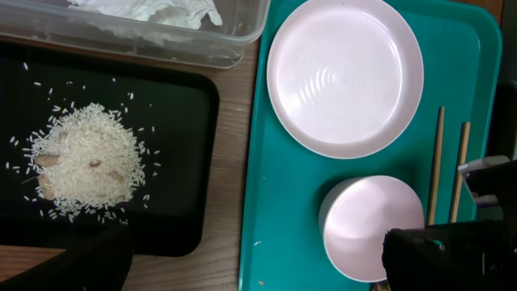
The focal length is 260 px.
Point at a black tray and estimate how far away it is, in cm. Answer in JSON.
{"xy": [166, 225], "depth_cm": 29.8}
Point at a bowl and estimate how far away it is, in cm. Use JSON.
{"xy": [370, 205], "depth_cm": 32.8}
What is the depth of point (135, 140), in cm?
28.4
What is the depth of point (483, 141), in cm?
33.6
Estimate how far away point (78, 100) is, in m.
0.273
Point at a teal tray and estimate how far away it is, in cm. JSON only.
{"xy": [293, 175], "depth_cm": 31.5}
